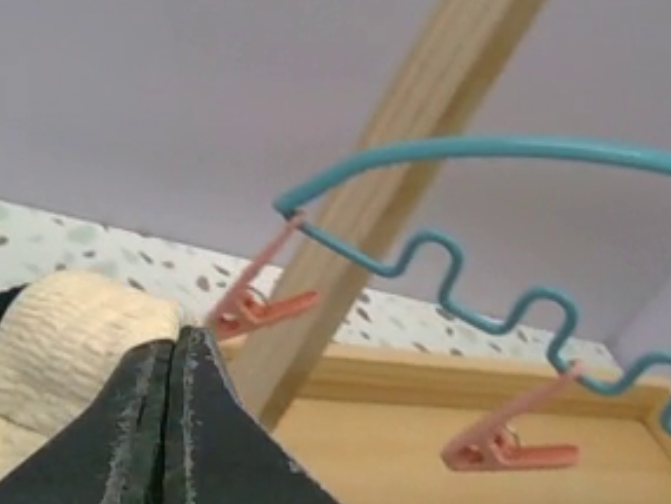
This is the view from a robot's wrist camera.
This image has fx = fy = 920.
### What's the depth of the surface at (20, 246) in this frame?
70.5 cm.

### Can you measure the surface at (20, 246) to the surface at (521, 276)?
50.5 cm.

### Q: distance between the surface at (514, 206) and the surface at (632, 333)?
24.9 cm.

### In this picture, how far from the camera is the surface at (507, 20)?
38.8 cm.

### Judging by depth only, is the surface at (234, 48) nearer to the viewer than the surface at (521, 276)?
Yes.

